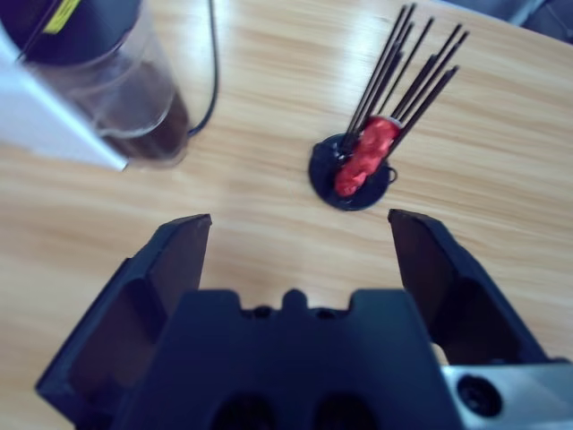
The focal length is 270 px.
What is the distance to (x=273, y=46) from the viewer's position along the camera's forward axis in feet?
1.312

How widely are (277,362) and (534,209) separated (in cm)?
47.7

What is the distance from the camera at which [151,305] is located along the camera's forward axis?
84mm

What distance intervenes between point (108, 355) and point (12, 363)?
34.9 centimetres

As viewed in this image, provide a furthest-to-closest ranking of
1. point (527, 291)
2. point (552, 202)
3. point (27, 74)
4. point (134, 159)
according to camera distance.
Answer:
point (552, 202) > point (527, 291) > point (134, 159) > point (27, 74)

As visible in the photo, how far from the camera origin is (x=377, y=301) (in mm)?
60

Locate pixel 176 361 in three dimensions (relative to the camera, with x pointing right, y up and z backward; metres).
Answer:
(-0.022, -0.025, -0.050)

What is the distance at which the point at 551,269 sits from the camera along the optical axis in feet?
1.164

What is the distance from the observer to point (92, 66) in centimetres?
18.3

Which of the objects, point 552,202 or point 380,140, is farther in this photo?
point 552,202

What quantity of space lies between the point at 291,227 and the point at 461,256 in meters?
0.258

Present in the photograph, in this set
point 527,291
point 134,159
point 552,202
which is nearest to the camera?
point 134,159

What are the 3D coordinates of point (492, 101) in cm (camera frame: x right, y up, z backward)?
(31.1, 19.7, -41.0)

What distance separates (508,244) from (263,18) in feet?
1.602

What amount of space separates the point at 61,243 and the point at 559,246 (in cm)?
64.7

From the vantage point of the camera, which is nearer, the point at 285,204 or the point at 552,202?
the point at 285,204

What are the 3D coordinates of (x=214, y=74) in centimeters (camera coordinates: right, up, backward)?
(-11.3, 21.7, -37.6)

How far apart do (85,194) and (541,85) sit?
2.311 feet

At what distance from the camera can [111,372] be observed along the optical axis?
6.9 centimetres

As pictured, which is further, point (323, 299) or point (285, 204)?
point (285, 204)

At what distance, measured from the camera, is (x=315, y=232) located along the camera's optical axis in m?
0.338

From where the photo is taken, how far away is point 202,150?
35.2 cm

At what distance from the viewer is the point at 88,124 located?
0.823ft
